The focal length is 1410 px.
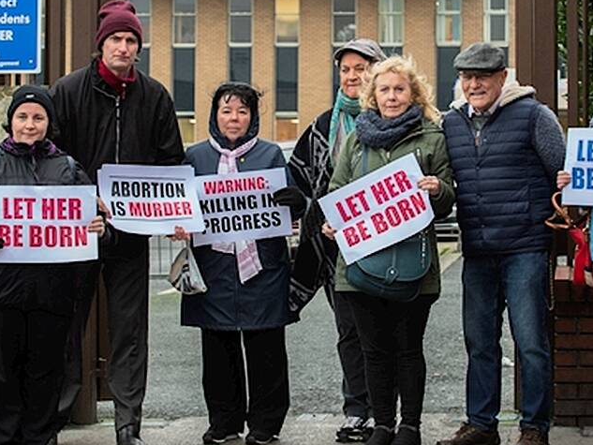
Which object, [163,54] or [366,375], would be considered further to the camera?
[163,54]

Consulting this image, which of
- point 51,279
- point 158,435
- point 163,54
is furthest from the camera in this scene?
point 163,54

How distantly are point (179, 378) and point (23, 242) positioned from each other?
3891 mm

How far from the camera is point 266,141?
7.47 m

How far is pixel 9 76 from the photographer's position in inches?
312

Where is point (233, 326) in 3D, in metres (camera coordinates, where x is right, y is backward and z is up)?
(-0.32, -7.15, -0.53)

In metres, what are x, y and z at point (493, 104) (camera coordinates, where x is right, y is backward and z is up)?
(0.93, -6.69, 0.56)

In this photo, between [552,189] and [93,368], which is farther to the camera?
[93,368]

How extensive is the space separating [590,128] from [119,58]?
2.31m

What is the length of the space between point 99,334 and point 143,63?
4513cm

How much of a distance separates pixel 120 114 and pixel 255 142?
740mm

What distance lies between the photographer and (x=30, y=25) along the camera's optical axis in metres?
7.67

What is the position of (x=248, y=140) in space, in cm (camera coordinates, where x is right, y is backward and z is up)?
(-25, -732, 43)

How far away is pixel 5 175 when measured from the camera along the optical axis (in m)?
6.59

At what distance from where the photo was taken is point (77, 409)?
7.89 meters

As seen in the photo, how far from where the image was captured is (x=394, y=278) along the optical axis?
6.56m

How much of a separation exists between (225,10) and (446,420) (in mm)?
45220

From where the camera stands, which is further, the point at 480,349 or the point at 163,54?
the point at 163,54

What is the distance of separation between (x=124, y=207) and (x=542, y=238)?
205 cm

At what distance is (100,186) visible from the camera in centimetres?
694

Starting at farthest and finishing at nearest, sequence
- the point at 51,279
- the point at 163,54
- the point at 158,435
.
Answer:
1. the point at 163,54
2. the point at 158,435
3. the point at 51,279

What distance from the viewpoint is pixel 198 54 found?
52.3m

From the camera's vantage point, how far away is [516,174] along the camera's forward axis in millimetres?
6589
